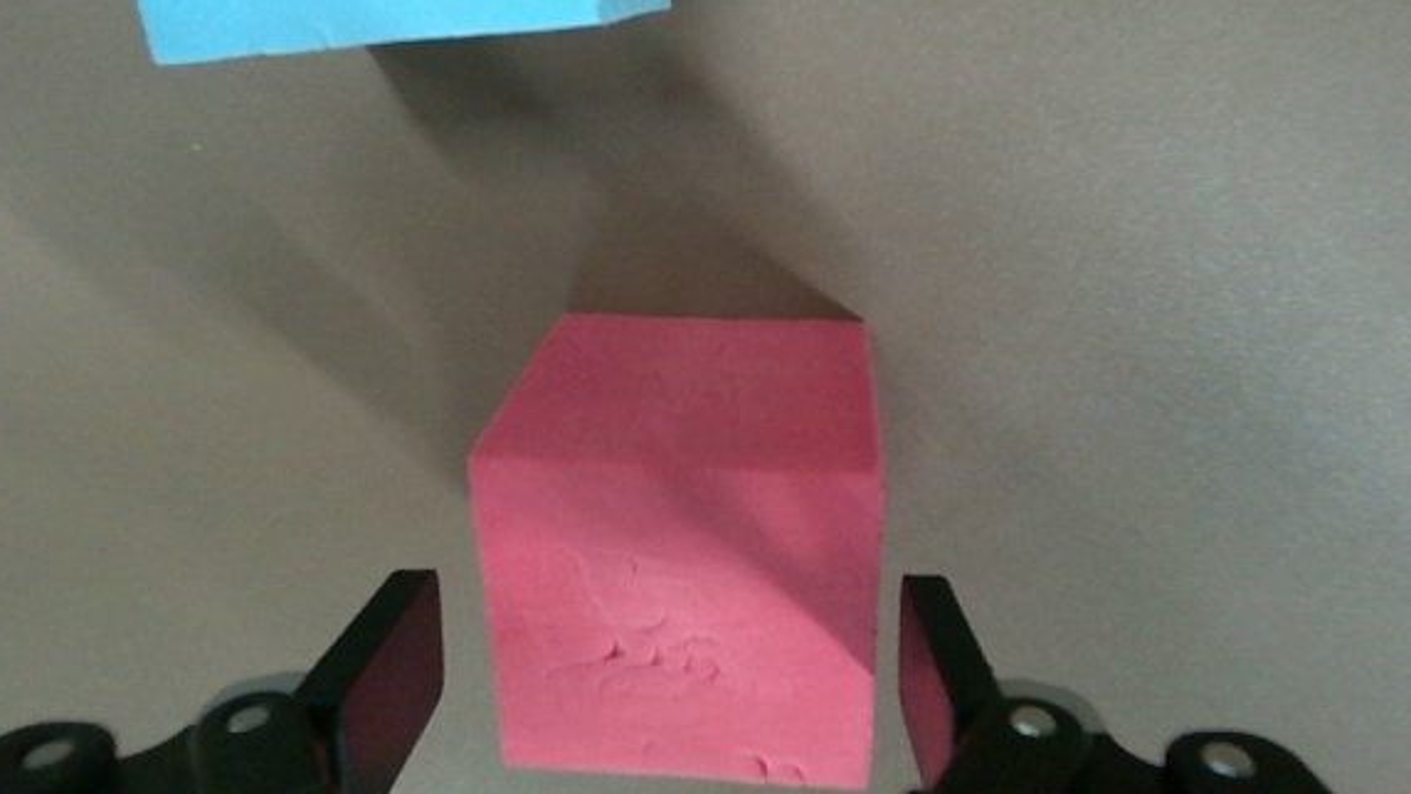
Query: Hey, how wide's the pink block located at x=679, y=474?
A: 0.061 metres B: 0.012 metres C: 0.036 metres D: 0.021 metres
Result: A
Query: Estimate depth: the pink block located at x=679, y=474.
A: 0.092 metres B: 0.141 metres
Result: B
